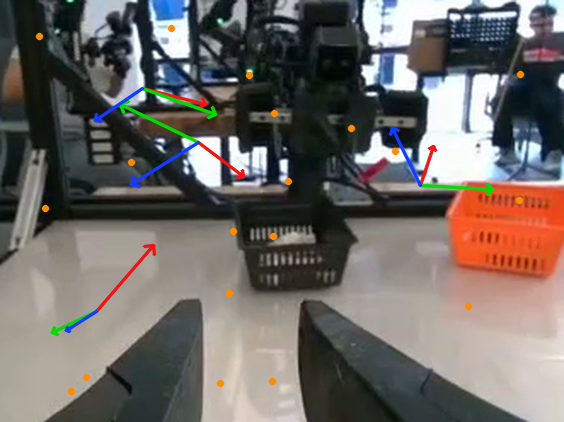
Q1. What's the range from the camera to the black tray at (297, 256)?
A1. About 53.4cm

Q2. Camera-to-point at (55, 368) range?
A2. About 41.2cm

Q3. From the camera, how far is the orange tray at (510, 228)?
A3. About 57.6cm

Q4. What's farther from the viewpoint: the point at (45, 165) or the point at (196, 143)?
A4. The point at (196, 143)

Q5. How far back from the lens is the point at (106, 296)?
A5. About 53.4cm

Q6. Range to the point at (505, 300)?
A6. About 52.5cm

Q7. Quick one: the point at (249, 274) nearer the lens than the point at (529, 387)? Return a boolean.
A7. False

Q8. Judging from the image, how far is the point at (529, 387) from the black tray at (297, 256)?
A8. About 22.0cm

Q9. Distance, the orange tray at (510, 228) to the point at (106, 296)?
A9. About 40.2cm

